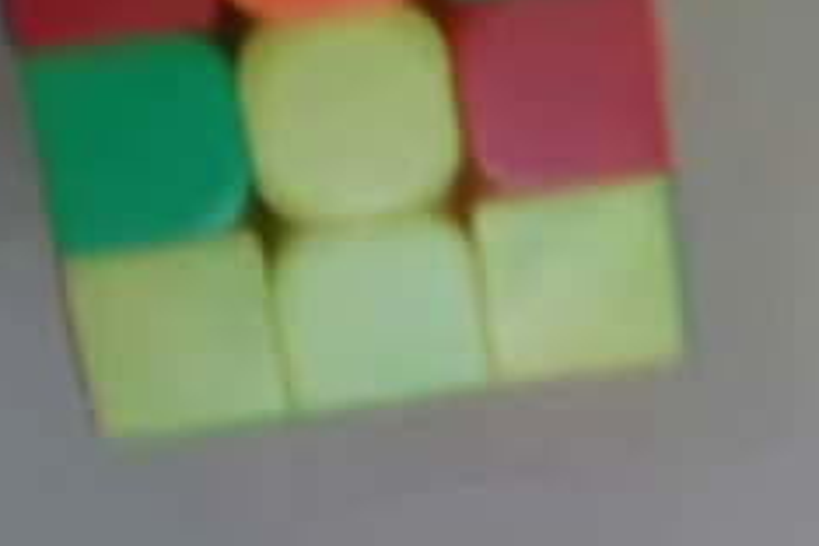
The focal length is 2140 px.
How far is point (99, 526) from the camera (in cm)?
26.3
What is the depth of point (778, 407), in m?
0.264
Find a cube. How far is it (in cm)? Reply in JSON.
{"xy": [334, 85], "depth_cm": 18.7}
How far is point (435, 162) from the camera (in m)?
0.190
